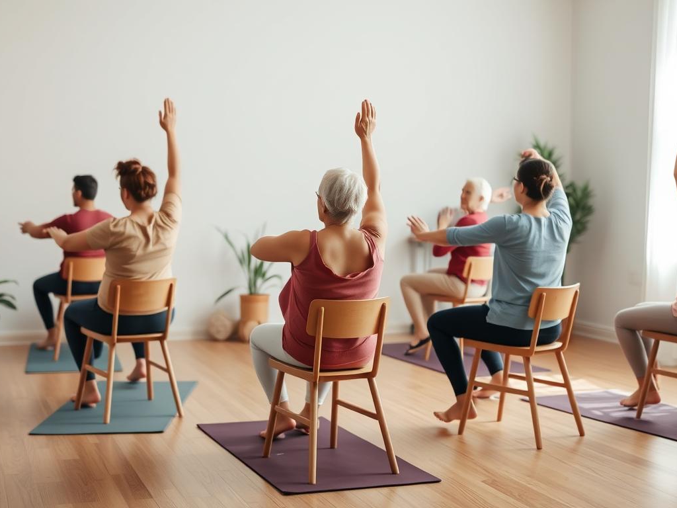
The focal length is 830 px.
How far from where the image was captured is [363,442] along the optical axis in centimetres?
360

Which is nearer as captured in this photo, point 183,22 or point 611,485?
point 611,485

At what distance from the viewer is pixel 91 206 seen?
544 cm

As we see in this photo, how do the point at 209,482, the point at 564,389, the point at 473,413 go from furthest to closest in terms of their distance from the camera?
the point at 564,389
the point at 473,413
the point at 209,482

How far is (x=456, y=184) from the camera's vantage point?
723 centimetres

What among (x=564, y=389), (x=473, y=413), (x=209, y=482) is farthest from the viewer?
(x=564, y=389)

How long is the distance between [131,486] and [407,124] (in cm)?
472

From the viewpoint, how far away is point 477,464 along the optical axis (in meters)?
3.30

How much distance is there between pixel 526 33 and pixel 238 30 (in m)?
2.58

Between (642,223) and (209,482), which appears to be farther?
(642,223)

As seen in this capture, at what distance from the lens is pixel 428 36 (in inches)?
279

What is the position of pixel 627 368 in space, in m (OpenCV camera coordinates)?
(1.91, 0.76, 5.56)

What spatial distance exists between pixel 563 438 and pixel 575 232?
3.45 m

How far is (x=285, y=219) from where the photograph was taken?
6703mm

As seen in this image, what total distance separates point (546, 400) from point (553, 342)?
2.69ft

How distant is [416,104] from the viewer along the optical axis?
7078 mm

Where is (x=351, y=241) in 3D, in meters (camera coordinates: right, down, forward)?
(0.05, -0.05, 3.14)

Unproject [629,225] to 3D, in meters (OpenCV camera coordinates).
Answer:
(2.29, -0.23, 6.59)

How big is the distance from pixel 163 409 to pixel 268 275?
2.69 meters

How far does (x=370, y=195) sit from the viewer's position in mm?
3382

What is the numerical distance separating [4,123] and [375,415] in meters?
4.01

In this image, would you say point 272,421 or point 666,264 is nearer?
point 272,421

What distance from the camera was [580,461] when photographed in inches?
133
